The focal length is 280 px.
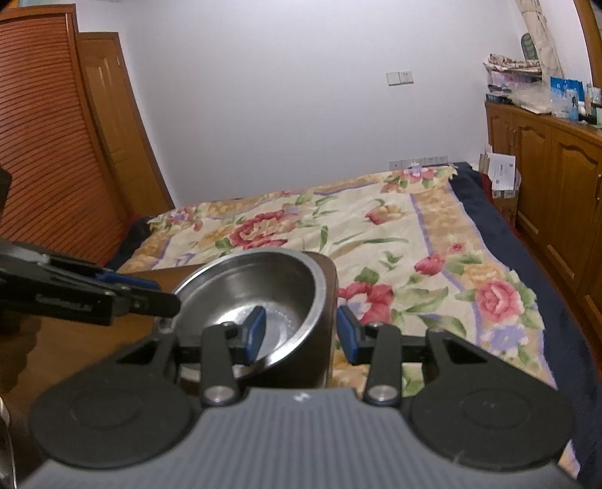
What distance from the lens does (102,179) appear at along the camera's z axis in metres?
1.009

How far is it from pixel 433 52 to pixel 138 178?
2.222 meters

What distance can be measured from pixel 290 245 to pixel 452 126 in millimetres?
1450

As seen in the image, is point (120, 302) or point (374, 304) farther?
point (374, 304)

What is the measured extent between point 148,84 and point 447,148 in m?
2.265

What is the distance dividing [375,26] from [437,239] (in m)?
1.465

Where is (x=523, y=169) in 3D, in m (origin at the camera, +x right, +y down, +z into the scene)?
(1.183, -0.420, 1.097)

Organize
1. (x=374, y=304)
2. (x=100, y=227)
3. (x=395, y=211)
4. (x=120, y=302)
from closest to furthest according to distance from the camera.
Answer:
(x=120, y=302), (x=374, y=304), (x=395, y=211), (x=100, y=227)

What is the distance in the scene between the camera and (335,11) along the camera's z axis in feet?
4.113

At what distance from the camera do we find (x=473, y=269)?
543mm

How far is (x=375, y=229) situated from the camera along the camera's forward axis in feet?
2.601

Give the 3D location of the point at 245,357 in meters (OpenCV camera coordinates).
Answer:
(-0.020, 0.039, 0.091)

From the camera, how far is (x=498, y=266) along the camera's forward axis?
0.521m

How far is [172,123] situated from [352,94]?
1345mm

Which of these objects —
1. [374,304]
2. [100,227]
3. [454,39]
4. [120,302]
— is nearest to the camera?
[120,302]

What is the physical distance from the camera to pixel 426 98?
1.458m

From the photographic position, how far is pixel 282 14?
4.288 feet

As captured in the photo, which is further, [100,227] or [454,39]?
[454,39]

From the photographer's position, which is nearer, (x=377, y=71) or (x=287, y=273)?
(x=287, y=273)

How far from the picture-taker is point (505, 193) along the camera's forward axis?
1232mm

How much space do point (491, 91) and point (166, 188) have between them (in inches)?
99.64

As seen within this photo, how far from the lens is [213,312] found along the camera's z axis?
192mm

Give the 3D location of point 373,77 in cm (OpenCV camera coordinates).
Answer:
(43.5, -106.1, 146.2)
